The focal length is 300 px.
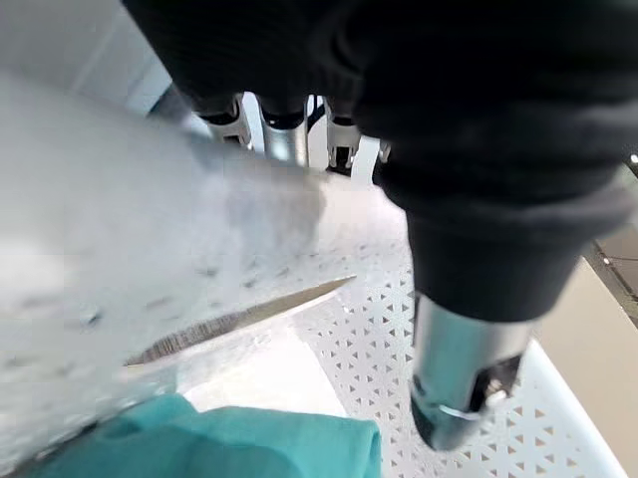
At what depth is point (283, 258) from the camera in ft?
0.291

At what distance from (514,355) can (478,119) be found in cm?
5.4

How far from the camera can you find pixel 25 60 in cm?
18.7

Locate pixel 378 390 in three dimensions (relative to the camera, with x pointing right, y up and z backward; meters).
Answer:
(0.039, -0.110, -0.232)

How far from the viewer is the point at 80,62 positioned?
20.7cm

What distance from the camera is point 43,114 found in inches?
1.63

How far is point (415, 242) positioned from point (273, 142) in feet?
0.295

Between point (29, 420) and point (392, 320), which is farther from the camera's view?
point (392, 320)

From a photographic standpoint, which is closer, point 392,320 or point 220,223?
point 220,223

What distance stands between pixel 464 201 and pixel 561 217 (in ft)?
0.044

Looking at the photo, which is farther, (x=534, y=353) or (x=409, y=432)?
(x=409, y=432)

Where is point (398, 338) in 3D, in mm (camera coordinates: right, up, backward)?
(52, -66, -220)

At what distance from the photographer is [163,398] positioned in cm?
11.2

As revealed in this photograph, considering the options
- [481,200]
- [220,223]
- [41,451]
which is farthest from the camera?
[41,451]

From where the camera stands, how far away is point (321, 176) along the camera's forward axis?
95 mm

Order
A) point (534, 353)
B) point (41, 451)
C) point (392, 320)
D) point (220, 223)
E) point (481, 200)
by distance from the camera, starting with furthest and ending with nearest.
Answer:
point (392, 320)
point (534, 353)
point (41, 451)
point (220, 223)
point (481, 200)

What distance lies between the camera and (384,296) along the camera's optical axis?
220 millimetres

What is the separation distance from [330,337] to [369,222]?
0.468 feet

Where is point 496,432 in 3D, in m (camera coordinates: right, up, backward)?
(0.099, -0.107, -0.175)

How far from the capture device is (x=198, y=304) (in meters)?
0.077

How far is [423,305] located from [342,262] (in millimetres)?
61

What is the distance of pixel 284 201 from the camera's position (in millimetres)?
79
